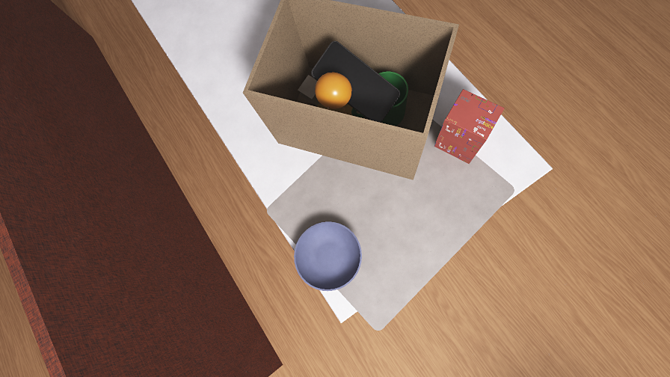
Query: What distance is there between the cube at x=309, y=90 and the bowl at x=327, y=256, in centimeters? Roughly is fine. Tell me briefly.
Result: Approximately 34 cm.
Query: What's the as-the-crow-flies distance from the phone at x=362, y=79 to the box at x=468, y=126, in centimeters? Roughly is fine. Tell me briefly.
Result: roughly 20 cm
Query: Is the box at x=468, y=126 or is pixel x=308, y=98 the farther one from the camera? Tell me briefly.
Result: Pixel x=308, y=98 is farther.
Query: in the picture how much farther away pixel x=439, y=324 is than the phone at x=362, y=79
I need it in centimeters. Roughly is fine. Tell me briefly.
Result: My estimate is 58 cm.
